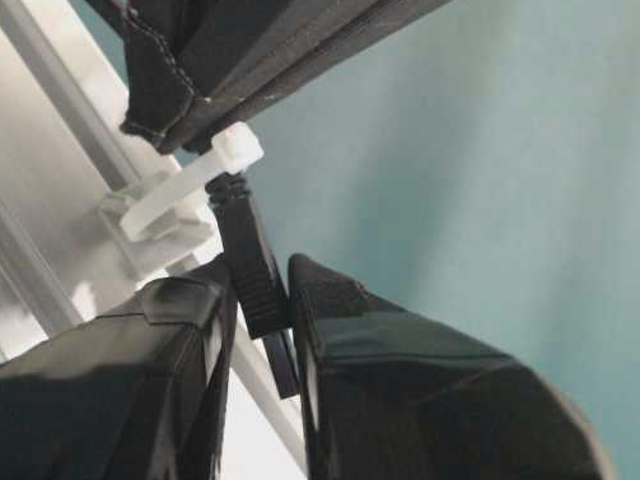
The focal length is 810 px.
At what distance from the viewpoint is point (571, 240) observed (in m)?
0.281

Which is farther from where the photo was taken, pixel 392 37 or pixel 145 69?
pixel 392 37

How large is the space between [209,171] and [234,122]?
22mm

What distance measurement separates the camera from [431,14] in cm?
28.4

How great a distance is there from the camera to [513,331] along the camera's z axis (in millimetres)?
257

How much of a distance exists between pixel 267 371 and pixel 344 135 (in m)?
0.093

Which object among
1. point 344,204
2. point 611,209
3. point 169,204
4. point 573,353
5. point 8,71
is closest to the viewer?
point 169,204

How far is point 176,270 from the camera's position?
0.595ft

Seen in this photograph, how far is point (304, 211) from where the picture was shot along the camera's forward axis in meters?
0.236

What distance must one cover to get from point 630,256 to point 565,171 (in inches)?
1.49

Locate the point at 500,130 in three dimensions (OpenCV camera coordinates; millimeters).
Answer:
(62, -38, 281)

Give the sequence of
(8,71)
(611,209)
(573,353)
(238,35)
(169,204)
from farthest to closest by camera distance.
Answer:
(611,209) → (573,353) → (8,71) → (169,204) → (238,35)

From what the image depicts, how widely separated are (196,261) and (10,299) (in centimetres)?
4.2

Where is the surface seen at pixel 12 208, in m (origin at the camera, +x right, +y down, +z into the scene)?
(-0.065, -0.007, 0.167)

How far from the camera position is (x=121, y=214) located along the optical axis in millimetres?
169

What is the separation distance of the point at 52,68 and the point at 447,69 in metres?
0.144

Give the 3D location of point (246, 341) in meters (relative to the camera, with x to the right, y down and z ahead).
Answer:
(-0.017, 0.023, 0.185)

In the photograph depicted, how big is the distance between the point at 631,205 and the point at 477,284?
0.268ft

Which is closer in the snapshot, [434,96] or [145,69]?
[145,69]

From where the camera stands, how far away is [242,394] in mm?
178

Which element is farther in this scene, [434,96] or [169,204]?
[434,96]

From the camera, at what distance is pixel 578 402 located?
26.0cm

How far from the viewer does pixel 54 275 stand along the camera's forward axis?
6.58 inches
